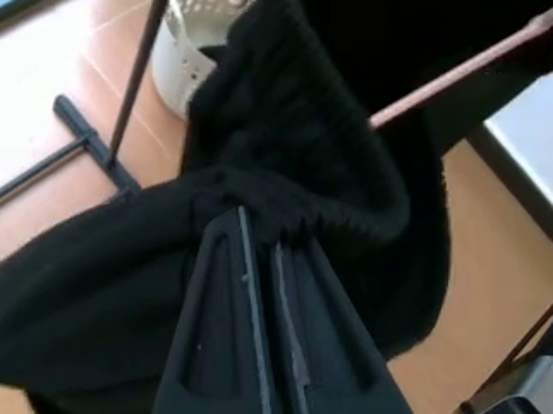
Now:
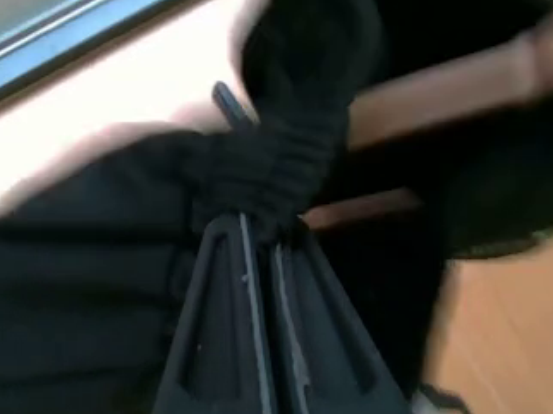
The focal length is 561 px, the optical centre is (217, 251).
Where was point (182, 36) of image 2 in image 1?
[7, 57]
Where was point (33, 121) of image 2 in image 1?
out of view
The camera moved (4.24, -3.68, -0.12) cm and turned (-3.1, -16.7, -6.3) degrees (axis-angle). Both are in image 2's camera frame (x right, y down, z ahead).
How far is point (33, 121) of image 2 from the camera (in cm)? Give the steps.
In image 1: out of view, so can't triangulate
Depth by eye ≈ 133.2 cm
